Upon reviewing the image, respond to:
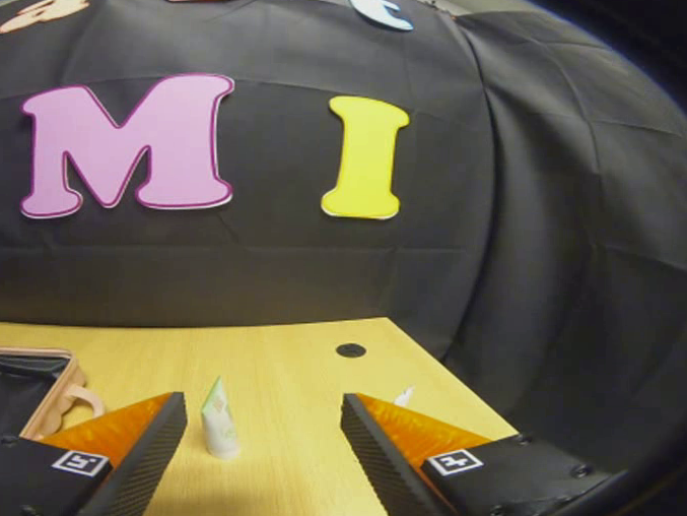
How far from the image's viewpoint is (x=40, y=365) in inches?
10.06

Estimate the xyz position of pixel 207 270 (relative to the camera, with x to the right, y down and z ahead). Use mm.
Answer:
(-231, 22, 491)

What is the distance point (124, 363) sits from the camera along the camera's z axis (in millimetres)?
382

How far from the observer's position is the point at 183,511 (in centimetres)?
15.8

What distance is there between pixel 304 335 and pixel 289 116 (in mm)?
452

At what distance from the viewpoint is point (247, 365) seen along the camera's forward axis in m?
0.452

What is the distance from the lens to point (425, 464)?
0.231 ft

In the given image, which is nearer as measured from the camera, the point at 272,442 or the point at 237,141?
the point at 272,442

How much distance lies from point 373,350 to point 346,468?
293 millimetres

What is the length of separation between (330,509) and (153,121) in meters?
0.611

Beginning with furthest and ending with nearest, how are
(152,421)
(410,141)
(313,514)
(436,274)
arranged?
1. (436,274)
2. (410,141)
3. (313,514)
4. (152,421)

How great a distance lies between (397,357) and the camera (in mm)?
541

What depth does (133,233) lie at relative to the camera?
0.409m

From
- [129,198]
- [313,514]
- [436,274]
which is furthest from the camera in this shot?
[436,274]

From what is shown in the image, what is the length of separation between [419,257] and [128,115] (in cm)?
62.4

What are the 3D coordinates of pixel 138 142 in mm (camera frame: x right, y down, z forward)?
(-284, -212, 352)

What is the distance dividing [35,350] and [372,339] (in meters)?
0.624

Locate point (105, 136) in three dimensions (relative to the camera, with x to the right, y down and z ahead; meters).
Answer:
(-0.333, -0.231, 0.321)

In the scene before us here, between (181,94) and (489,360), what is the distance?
0.954m

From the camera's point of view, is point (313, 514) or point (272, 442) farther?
point (272, 442)

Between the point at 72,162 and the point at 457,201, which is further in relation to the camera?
the point at 457,201

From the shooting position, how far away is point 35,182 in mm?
285

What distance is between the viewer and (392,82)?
47.9 centimetres
